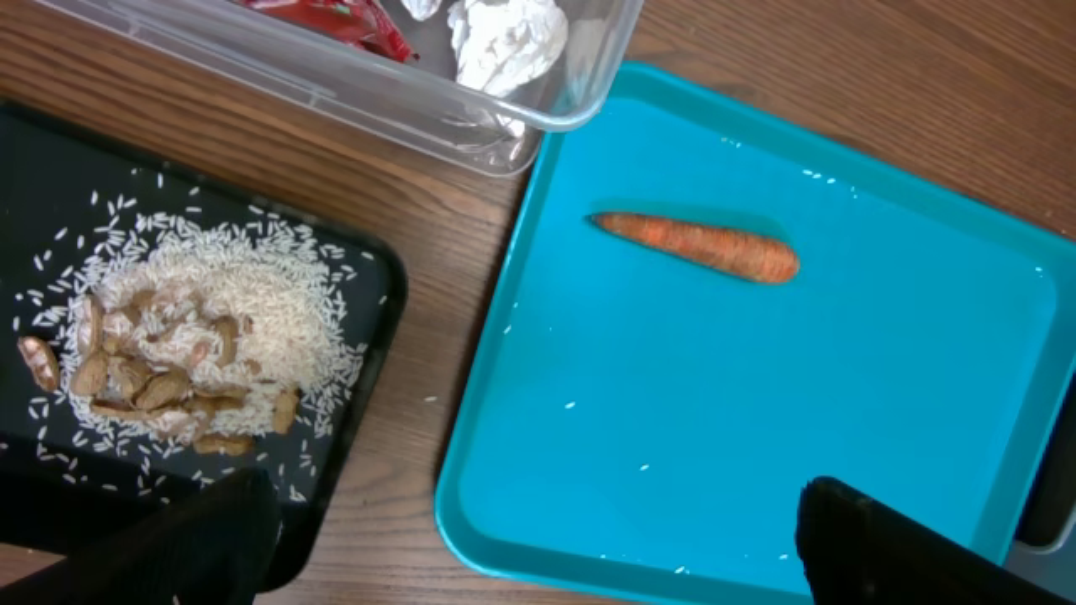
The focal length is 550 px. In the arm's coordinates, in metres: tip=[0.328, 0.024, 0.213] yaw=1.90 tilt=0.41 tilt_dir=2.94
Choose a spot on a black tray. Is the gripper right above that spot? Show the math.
Black tray: pixel (64, 162)
Going straight down, the gripper lands at: (454, 322)
Offset right in the image ~ -0.183 m
Offset up in the image ~ 0.082 m
Image right, in the arm's axes = (cos(yaw), sin(yaw)) = (cos(1.90), sin(1.90)) = (-0.323, 0.946)
Image up, in the arm's axes = (-sin(yaw), cos(yaw)) = (-0.946, -0.323)
Move = offset right * image right + offset up * image up = -0.183 * (-0.323, 0.946) + 0.082 * (-0.946, -0.323) = (-0.018, -0.200) m
Target = tip + move = (0.328, 0.024) + (-0.018, -0.200) = (0.310, -0.176) m
Distance to move = sqrt((-0.018)**2 + (-0.200)**2) = 0.201 m
Lined up (within 0.02 m)? 0.201 >= 0.02, so no
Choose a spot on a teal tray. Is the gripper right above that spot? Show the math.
Teal tray: pixel (681, 387)
Going straight down, the gripper lands at: (454, 322)
Offset right in the image ~ 0.139 m
Offset up in the image ~ -0.043 m
Image right, in the arm's axes = (cos(yaw), sin(yaw)) = (cos(1.90), sin(1.90)) = (-0.323, 0.946)
Image up, in the arm's axes = (-sin(yaw), cos(yaw)) = (-0.946, -0.323)
Move = offset right * image right + offset up * image up = 0.139 * (-0.323, 0.946) + (-0.043) * (-0.946, -0.323) = (-0.004, 0.145) m
Target = tip + move = (0.328, 0.024) + (-0.004, 0.145) = (0.324, 0.169) m
Distance to move = sqrt((-0.004)**2 + 0.145**2) = 0.145 m
Lined up (within 0.02 m)? 0.145 >= 0.02, so no
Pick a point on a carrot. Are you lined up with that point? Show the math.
Carrot: pixel (748, 254)
Going straight down, the gripper lands at: (454, 322)
Offset right in the image ~ 0.163 m
Offset up in the image ~ 0.039 m
Image right, in the arm's axes = (cos(yaw), sin(yaw)) = (cos(1.90), sin(1.90)) = (-0.323, 0.946)
Image up, in the arm's axes = (-sin(yaw), cos(yaw)) = (-0.946, -0.323)
Move = offset right * image right + offset up * image up = 0.163 * (-0.323, 0.946) + 0.039 * (-0.946, -0.323) = (-0.090, 0.142) m
Target = tip + move = (0.328, 0.024) + (-0.090, 0.142) = (0.238, 0.166) m
Distance to move = sqrt((-0.090)**2 + 0.142**2) = 0.168 m
Lined up (within 0.02 m)? 0.168 >= 0.02, so no
